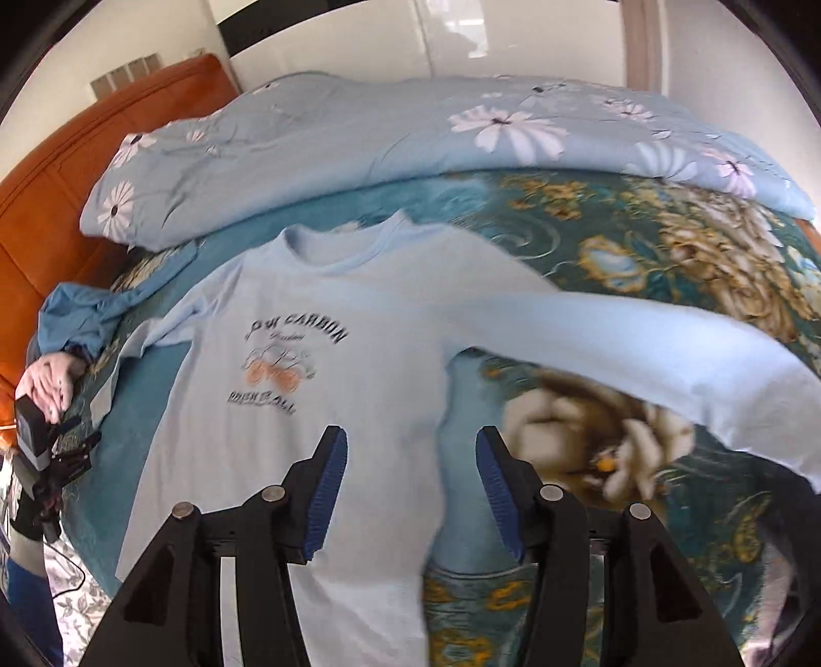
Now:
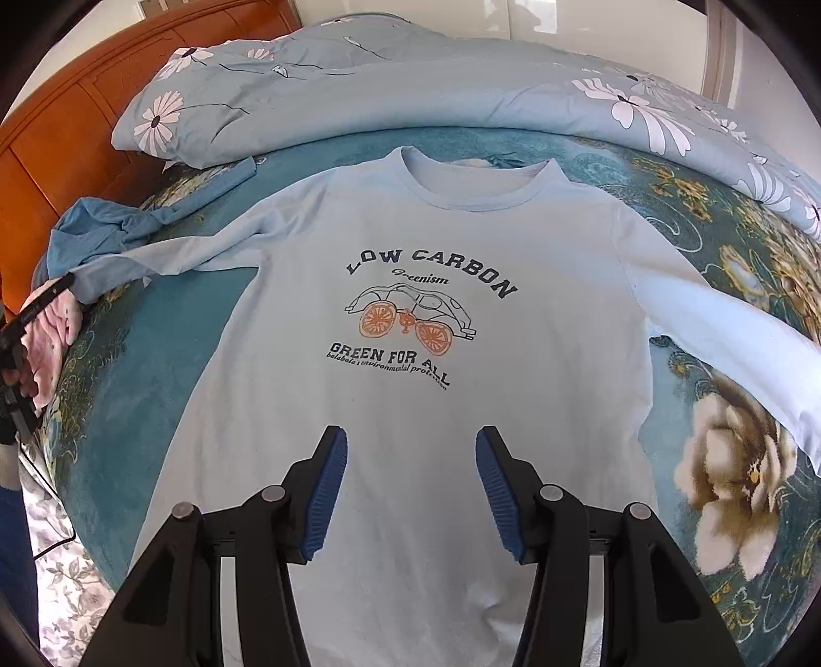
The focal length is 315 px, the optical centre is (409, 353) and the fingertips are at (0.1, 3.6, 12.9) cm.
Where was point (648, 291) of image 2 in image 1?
[456, 312]
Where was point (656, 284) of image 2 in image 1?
[467, 304]
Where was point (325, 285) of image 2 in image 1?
[230, 351]
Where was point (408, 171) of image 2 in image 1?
[291, 249]
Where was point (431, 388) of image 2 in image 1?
[282, 416]
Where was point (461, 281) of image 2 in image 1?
[311, 336]
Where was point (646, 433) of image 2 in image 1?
[441, 438]
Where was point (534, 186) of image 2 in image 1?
[380, 241]
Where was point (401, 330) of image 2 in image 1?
[268, 377]
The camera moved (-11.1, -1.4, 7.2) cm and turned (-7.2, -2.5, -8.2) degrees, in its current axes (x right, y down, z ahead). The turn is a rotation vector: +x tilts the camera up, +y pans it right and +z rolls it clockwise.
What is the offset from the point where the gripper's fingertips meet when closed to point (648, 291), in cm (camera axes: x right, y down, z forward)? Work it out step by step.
Match in image 1: (456, 312)
Lens distortion: too large to triangulate
Estimated depth ≈ 16.8 cm
Right of the camera ≈ 16.5 cm
Down from the camera ≈ -4.2 cm
Offset = (right, down, depth) − fingertips = (16.5, -4.2, 16.8) − (0.1, 3.6, 12.9) = (16.4, -7.8, 3.9) cm
Would closing now pinch that exact spot? no
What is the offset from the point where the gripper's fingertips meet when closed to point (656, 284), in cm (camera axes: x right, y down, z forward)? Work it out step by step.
Match in image 1: (467, 304)
Lens distortion: too large to triangulate
Estimated depth ≈ 16.5 cm
Right of the camera ≈ 17.2 cm
Down from the camera ≈ -4.7 cm
Offset = (right, down, depth) − fingertips = (17.2, -4.7, 16.5) − (0.1, 3.6, 12.9) = (17.1, -8.3, 3.6) cm
Would closing now pinch that exact spot? no
